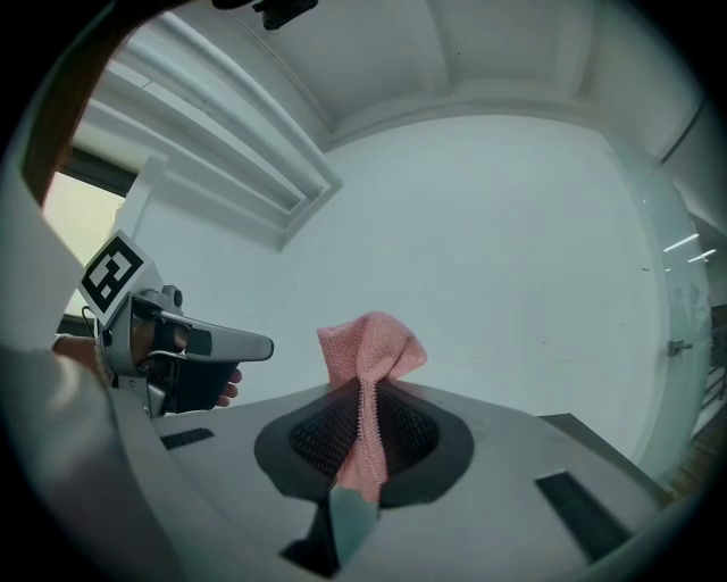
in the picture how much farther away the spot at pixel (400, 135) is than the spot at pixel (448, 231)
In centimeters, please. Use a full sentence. Relative to the camera, the spot at pixel (400, 135) is deeper than the spot at pixel (448, 231) by 24.3 cm.
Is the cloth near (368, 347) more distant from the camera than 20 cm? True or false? false
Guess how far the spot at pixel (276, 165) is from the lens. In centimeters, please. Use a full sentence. The spot at pixel (276, 165) has a depth from the camera of 90.6 cm.
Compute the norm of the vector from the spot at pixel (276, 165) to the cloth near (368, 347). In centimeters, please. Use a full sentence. The real-world distance between the spot at pixel (276, 165) and the cloth near (368, 347) is approximately 132.5 cm.
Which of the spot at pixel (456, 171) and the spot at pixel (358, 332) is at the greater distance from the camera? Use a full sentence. Of the spot at pixel (456, 171) and the spot at pixel (358, 332), the one sitting further away is the spot at pixel (456, 171).
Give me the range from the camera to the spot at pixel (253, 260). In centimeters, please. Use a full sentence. From the lens, the spot at pixel (253, 260) is about 107.3 cm away.
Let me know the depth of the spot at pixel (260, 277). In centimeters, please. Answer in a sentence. The distance from the camera to the spot at pixel (260, 277) comes out to 111.5 cm.
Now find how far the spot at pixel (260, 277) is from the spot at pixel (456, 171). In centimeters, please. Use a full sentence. From the spot at pixel (456, 171) to the spot at pixel (260, 277) it is 143.1 cm.
